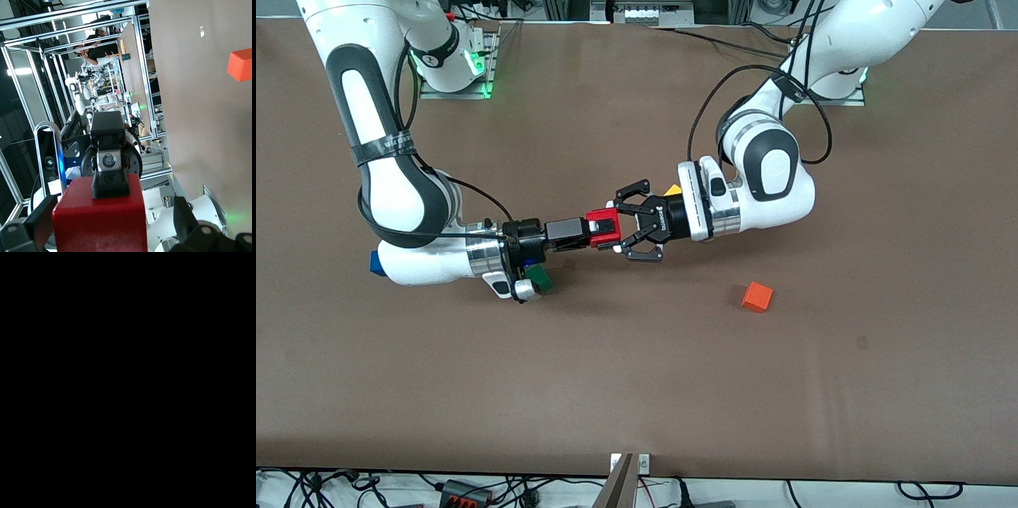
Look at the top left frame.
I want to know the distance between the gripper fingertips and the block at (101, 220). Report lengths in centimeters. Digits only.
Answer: 5.2
